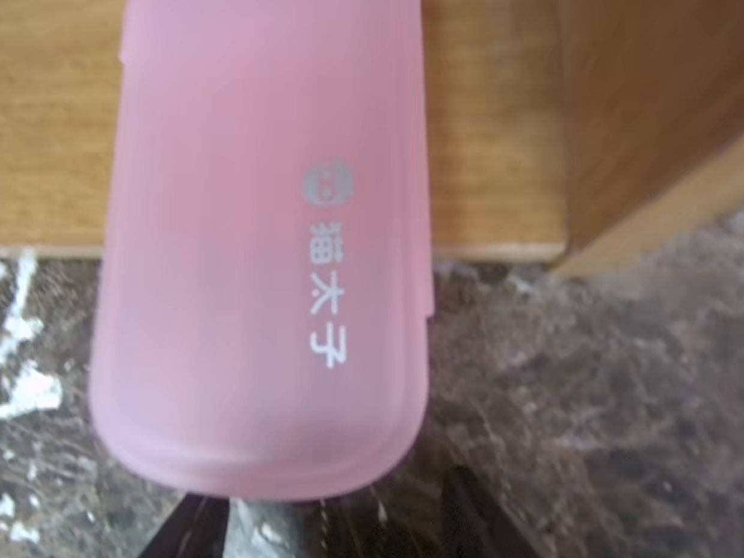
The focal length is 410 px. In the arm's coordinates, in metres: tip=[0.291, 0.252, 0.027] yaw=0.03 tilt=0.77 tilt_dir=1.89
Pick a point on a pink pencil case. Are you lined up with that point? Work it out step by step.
Pink pencil case: at (317, 220)
Where the gripper would land if it went straight down: (343, 482)
Error right in the picture ≈ 0.004 m
Error up in the picture ≈ 0.055 m
Picture right, in the arm's axes = (cos(yaw), sin(yaw)) = (cos(0.03), sin(0.03)) = (1.000, 0.030)
Picture up, in the arm's axes = (-sin(yaw), cos(yaw)) = (-0.030, 1.000)
Move = error right · picture right + error up · picture up = 0.004 · (1.000, 0.030) + 0.055 · (-0.030, 1.000) = (0.002, 0.055) m
Target = tip + move = (0.291, 0.252) + (0.002, 0.055) = (0.293, 0.307) m
Distance to move = √(0.002² + 0.055²) = 0.055 m
Lined up (within 0.02 m)? 0.055 ≥ 0.02, so no
